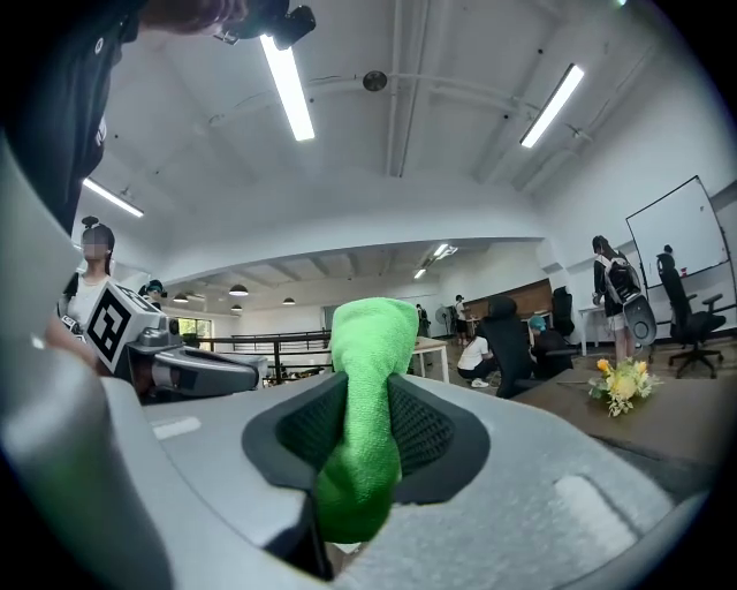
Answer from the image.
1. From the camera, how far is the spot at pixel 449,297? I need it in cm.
592.8 cm
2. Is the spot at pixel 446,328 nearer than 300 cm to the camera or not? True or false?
false
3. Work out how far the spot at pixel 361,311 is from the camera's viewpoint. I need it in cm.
11.7 cm
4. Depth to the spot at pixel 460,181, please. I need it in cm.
251.6 cm
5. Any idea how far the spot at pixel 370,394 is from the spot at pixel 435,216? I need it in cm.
275.1 cm
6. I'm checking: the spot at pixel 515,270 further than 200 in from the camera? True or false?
false
